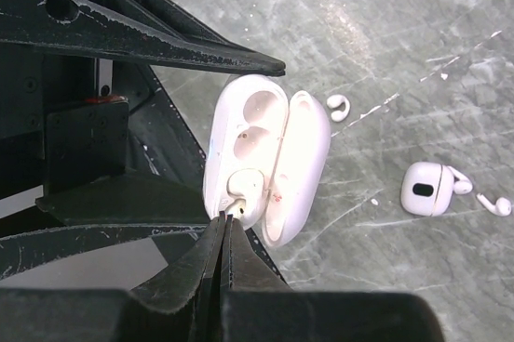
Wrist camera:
Would you say the white charging case at (272, 135) is left or right of the gripper?
A) right B) left
A
For this image, determine the depth of the white charging case at (272, 135).
A) 8.5 cm B) 14.3 cm
B
From the wrist camera view, how far is the tiny white plastic earbud at (245, 183) from the fingertips?
1.9 cm
